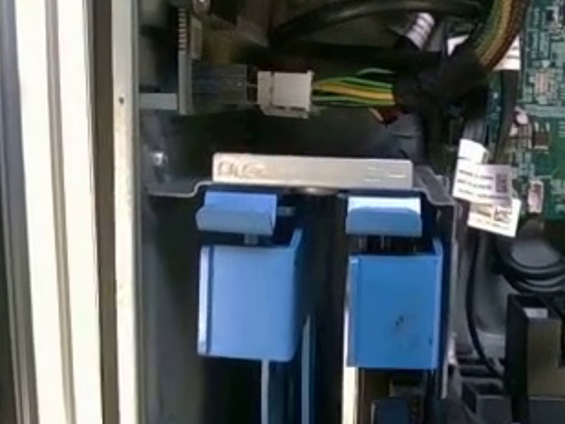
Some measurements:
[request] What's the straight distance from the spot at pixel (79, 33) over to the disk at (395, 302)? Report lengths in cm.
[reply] 22.6 centimeters
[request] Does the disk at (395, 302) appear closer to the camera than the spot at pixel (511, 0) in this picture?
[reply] yes
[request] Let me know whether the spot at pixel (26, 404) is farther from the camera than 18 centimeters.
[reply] yes
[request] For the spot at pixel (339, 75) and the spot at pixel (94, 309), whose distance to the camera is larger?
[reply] the spot at pixel (94, 309)
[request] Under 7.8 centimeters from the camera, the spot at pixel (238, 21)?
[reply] no
